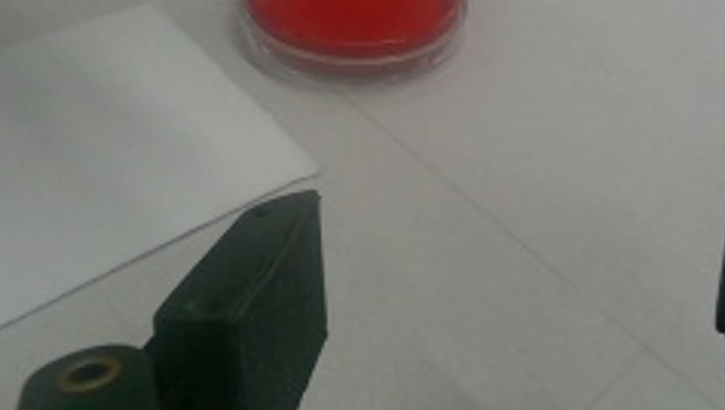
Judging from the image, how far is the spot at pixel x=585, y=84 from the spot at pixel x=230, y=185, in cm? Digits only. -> 12.4
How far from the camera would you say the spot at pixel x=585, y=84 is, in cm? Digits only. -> 22.5
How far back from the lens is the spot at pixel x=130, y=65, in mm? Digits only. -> 230
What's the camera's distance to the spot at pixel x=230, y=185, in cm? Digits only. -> 19.3
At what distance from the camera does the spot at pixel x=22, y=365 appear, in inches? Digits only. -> 6.2
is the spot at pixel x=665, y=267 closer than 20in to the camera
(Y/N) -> Y
